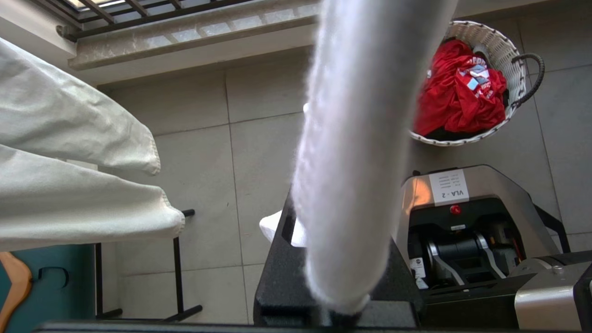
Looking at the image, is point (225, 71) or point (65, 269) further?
point (225, 71)

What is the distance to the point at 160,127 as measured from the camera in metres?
1.27

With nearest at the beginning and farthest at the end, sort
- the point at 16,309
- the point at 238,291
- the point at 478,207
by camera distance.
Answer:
the point at 16,309, the point at 478,207, the point at 238,291

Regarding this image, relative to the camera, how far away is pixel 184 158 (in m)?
1.24

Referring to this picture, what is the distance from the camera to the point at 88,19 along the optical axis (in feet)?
3.42

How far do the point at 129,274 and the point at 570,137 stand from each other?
1733 mm

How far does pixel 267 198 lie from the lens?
118.1 centimetres

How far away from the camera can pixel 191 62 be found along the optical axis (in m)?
1.18

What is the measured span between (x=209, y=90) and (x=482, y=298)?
121.0cm

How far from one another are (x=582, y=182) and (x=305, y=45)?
1111 millimetres

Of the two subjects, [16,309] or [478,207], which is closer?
[16,309]

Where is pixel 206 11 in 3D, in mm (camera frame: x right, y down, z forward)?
(-301, -522, 1019)

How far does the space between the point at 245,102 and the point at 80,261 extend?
31.50 inches

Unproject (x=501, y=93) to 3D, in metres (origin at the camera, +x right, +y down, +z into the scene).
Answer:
(0.569, -0.202, 0.826)

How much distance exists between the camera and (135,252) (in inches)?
46.90

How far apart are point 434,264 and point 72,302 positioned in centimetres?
93.3

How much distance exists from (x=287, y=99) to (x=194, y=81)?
414mm

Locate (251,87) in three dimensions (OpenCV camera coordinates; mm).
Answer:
(-183, -324, 1247)

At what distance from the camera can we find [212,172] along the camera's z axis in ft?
4.01

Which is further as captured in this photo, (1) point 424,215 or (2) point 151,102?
(2) point 151,102

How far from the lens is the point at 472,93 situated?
2.681 ft

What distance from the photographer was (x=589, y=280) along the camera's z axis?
0.912 feet

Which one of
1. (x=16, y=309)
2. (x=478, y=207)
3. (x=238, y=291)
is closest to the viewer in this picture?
(x=16, y=309)
